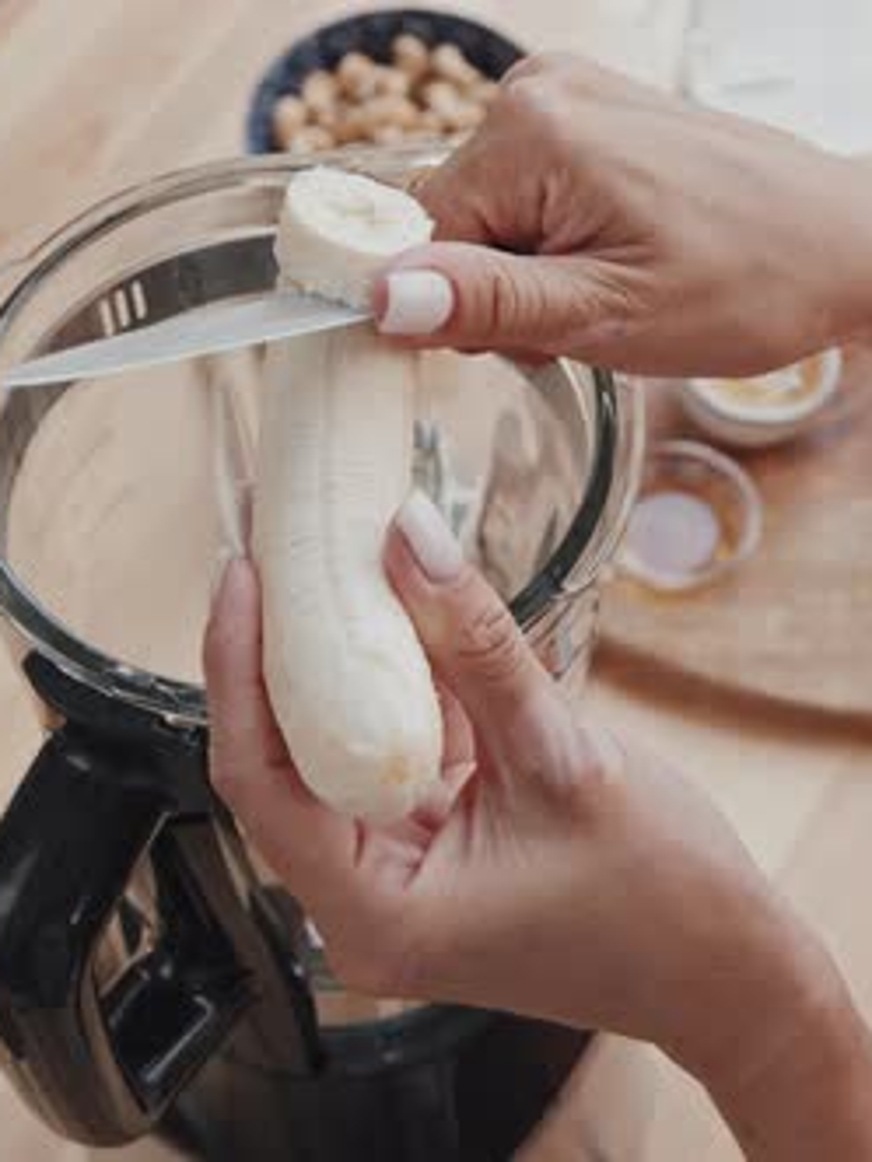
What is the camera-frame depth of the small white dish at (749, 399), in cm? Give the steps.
Edge pixels: (679, 403), (843, 367)
Real span across the view ≈ 7.3 cm
Apparent span = √((843 − 679)² + (403 − 367)²) = 168 px
Focal length ≈ 1950 px
Depth = focal length × real span / apparent span = 1950 × 7.3 / 168 = 84.7 cm
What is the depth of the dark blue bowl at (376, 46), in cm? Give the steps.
Edge pixels: (243, 142), (523, 48)
Real span across the view ≈ 13.7 cm
Apparent span = √((523 − 243)² + (142 − 48)²) = 295 px
Depth = focal length × real span / apparent span = 1950 × 13.7 / 295 = 90.6 cm
